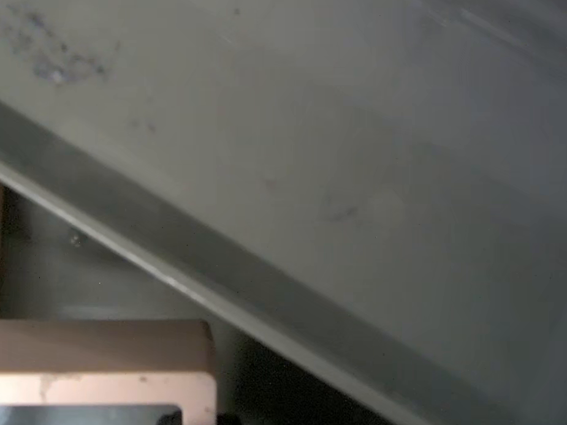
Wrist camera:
The real-world distance between the spot at pixel <248, 5> and the spot at pixel <86, 92> is approximately 3 centimetres.
From the viewpoint of this photo, the spot at pixel <382, 29> is 8 centimetres away.
The spot at pixel <261, 69> is at a depth of 8 centimetres.
From the spot at pixel <542, 164> to the spot at pixel <364, 204> it is 3 centimetres.
From the lens, the spot at pixel <364, 204> is about 8 centimetres away.
